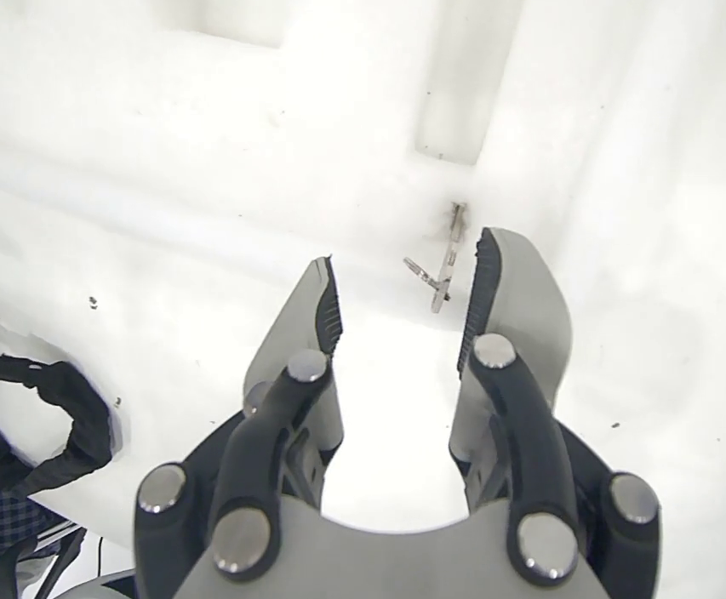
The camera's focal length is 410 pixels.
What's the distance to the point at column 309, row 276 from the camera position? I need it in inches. about 4.6 inches
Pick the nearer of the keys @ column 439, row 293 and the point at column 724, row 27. the point at column 724, row 27
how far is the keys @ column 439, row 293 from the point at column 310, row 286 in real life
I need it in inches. about 3.6 inches
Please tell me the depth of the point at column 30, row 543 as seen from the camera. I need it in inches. about 28.0 inches
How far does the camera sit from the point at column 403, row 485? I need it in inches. about 10.2 inches
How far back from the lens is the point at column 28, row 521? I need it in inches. about 28.9 inches
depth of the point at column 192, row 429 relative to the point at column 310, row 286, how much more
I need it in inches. about 7.2 inches
